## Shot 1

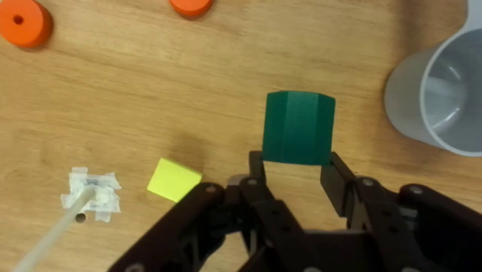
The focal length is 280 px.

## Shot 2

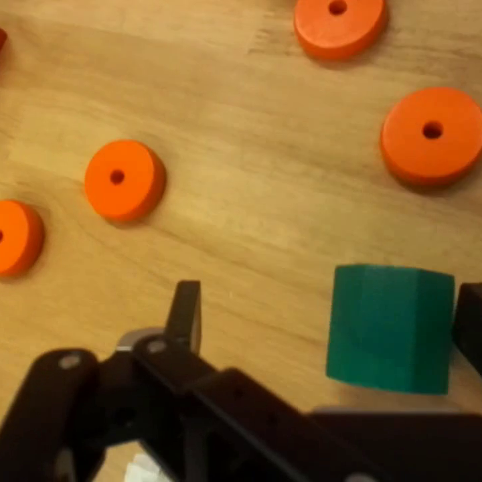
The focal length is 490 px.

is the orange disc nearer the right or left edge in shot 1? left
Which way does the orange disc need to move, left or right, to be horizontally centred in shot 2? left
